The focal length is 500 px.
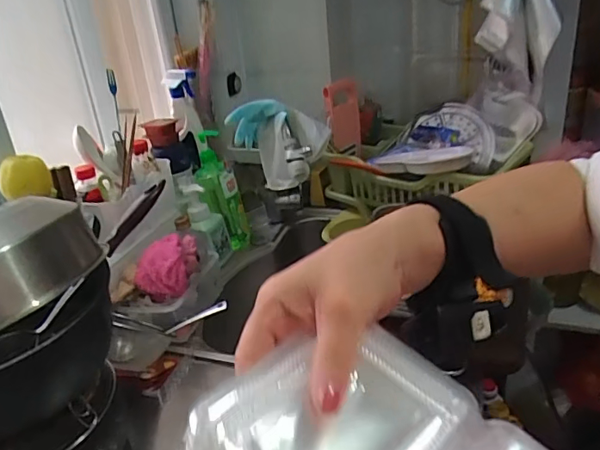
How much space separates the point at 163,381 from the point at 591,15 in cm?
112.7

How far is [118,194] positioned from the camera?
0.878 meters

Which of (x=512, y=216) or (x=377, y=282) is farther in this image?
(x=512, y=216)

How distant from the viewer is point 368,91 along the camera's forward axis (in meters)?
1.502

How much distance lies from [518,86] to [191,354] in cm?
86.2

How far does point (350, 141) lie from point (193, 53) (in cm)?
43.2

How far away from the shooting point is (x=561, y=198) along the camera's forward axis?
1.154 feet

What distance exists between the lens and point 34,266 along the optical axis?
443mm

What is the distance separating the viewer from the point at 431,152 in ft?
3.779

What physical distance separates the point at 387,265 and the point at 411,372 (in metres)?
0.058

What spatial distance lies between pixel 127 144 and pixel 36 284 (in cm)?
55.2

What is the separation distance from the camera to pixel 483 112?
1158 millimetres

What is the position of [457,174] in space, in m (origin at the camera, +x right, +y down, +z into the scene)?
(0.311, -0.101, 1.013)

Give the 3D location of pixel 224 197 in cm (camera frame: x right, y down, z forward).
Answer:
(-16.6, -6.0, 109.0)

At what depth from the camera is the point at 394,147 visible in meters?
1.263

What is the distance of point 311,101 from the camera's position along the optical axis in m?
1.393

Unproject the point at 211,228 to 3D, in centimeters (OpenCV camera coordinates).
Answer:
(-18.4, 0.7, 103.1)

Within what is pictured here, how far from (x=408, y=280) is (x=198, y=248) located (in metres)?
0.666

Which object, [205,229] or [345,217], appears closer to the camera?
[205,229]

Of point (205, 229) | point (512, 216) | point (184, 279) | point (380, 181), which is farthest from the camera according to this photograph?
point (380, 181)

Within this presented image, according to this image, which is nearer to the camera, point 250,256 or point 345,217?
point 250,256

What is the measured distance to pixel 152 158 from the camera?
1.023 m

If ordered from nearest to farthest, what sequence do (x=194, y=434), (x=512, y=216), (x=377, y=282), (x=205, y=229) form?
1. (x=194, y=434)
2. (x=377, y=282)
3. (x=512, y=216)
4. (x=205, y=229)
